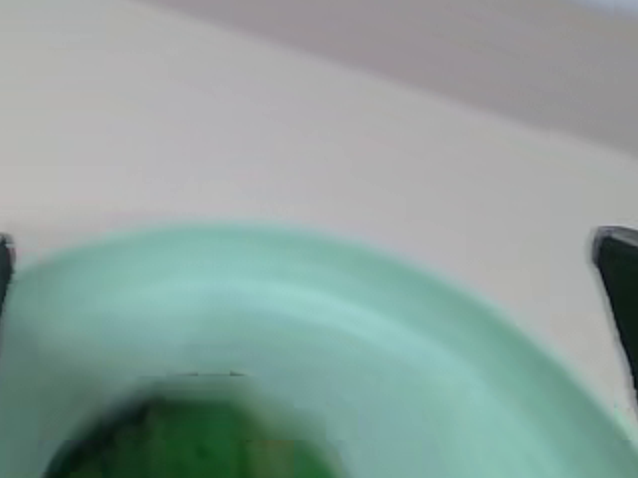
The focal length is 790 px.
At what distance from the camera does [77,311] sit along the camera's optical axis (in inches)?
8.47

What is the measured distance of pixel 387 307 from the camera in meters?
0.25

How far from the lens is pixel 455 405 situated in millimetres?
231

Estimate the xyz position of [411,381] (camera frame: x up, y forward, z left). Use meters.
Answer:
(-0.041, 0.235, -0.026)

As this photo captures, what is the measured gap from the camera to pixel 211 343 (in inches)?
8.81

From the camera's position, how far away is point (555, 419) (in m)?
0.23

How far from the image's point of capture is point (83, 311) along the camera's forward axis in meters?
0.22

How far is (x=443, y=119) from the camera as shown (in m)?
0.39

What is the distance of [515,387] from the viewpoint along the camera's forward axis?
23.8 centimetres

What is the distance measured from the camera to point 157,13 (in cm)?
39.1

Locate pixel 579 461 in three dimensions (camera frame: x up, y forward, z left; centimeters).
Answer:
(-6.0, 22.3, -6.9)

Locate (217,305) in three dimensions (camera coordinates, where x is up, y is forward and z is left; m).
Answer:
(-0.020, 0.234, 0.031)
